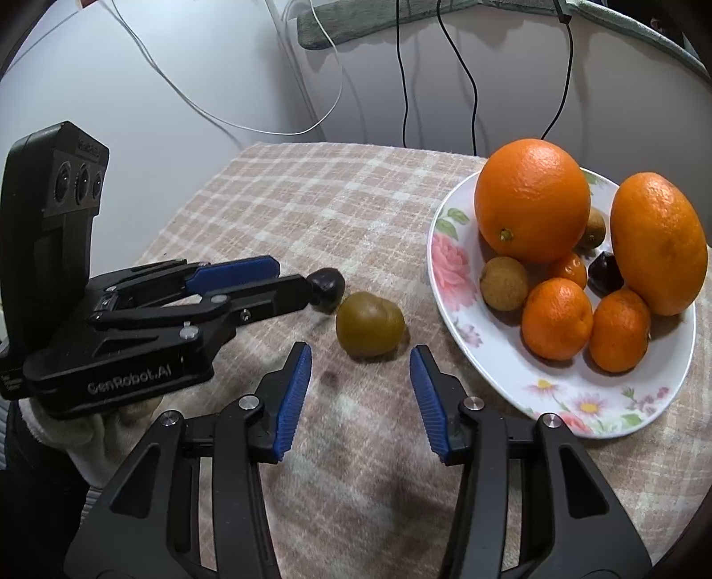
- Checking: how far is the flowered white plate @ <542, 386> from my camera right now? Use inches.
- The flowered white plate @ <542, 386> sits about 3.4 inches away.
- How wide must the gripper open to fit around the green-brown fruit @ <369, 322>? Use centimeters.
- Close to 3.4 centimeters.
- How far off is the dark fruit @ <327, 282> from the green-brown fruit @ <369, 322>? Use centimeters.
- Close to 4.2 centimeters.
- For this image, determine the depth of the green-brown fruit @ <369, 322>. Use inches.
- I'd say 4.9 inches.
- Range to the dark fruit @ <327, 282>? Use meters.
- The depth is 0.156 meters.
